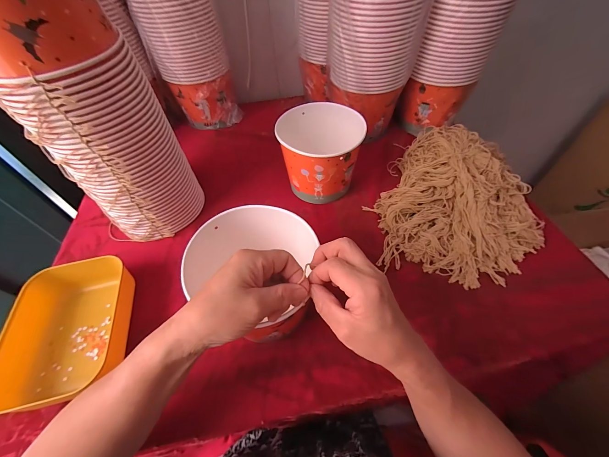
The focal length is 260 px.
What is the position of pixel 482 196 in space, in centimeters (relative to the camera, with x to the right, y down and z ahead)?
(30.0, -5.4, 43.8)

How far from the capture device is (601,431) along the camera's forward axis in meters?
0.497

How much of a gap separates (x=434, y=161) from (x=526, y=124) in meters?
1.400

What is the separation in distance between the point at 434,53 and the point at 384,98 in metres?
0.115

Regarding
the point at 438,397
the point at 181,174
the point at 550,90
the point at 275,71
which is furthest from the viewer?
the point at 550,90

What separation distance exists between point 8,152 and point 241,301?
0.607 meters

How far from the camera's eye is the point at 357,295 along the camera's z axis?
228 mm

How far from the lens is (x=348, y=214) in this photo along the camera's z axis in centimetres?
51.4

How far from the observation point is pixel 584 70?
1.297 metres

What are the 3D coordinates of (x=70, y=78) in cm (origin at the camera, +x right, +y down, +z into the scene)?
(-25.9, -16.7, 28.8)

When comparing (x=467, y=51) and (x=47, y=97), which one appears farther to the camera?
(x=467, y=51)

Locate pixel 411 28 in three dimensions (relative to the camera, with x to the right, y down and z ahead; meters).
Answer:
(0.190, -0.357, 0.462)

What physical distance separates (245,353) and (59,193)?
0.565 meters

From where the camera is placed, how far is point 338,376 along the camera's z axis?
346mm

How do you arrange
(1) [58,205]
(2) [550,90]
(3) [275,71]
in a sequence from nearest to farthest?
1. (1) [58,205]
2. (3) [275,71]
3. (2) [550,90]

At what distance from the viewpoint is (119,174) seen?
0.376 metres

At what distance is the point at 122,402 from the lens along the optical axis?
22.0 cm

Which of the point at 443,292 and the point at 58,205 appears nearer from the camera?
the point at 443,292

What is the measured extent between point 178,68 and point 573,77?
1.859 metres

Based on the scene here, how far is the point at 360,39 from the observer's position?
47.2cm

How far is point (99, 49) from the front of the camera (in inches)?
11.76

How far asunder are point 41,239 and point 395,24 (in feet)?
2.997

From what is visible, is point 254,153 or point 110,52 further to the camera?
point 254,153
